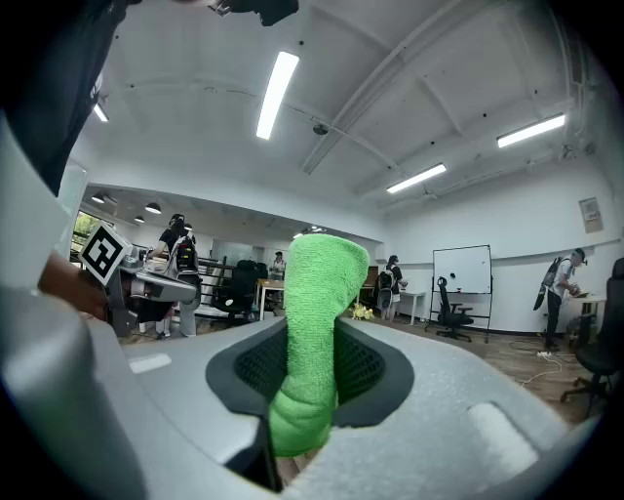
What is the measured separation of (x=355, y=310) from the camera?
111.6cm

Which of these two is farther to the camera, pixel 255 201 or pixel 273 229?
pixel 273 229

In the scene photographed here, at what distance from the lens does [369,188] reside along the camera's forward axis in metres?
3.390

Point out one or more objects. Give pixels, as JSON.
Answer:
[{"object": "green cloth", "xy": [318, 313]}]

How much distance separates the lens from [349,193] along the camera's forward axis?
12.053ft

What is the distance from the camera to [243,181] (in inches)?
98.68

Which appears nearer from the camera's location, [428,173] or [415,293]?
[428,173]

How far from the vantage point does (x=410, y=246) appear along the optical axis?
3414 mm

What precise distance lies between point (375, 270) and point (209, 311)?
4.416 m

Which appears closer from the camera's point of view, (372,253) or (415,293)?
(415,293)

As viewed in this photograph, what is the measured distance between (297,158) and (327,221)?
149.9cm

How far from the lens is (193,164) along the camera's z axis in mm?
2094

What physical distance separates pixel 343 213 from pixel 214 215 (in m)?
4.288

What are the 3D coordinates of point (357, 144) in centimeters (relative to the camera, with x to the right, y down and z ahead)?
(78.9, -179.7, 230.3)

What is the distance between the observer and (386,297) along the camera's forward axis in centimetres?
273.1

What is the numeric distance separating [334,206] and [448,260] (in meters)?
2.736

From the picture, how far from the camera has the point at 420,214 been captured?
323.7 centimetres

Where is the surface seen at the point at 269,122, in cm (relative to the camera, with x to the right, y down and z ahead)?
(-53.2, -146.3, 144.3)
